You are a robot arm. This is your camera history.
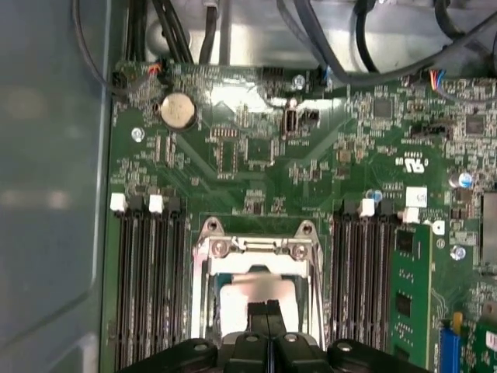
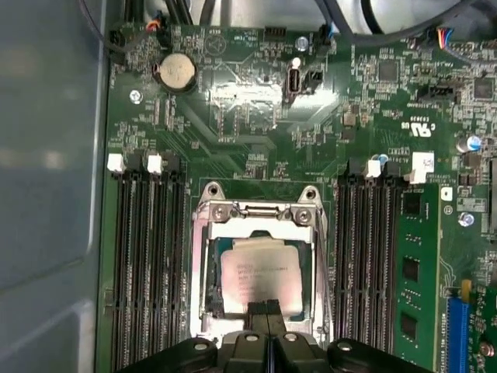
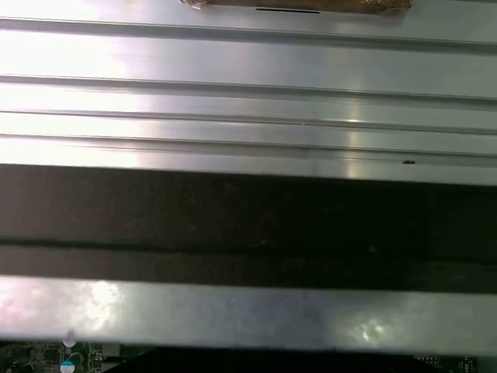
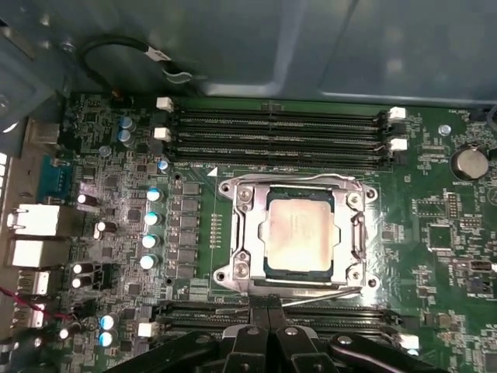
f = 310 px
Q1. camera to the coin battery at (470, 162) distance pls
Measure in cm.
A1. 19.9 cm.

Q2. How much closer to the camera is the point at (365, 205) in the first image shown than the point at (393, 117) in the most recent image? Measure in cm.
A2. 2.6 cm.

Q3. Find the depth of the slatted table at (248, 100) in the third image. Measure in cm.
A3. 21.3 cm.

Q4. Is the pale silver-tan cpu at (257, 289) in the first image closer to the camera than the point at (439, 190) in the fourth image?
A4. Yes.

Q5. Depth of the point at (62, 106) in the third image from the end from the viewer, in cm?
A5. 13.7 cm.

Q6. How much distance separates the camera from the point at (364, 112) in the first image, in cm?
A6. 18.6 cm.

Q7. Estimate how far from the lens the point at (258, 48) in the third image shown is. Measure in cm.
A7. 21.2 cm.

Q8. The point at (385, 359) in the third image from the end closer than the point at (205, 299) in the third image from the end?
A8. Yes.

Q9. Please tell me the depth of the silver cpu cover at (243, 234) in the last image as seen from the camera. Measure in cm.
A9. 19.0 cm.

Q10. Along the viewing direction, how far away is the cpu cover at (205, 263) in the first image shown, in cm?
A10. 17.7 cm.

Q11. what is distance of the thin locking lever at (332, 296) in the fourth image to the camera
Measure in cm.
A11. 18.8 cm.

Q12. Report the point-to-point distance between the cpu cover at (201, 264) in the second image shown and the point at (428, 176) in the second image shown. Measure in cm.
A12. 14.2 cm.

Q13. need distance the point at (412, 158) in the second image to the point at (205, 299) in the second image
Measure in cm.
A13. 14.4 cm.

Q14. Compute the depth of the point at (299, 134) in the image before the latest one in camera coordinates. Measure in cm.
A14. 21.6 cm.

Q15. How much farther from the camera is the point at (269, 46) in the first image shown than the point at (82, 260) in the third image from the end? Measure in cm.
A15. 4.1 cm.

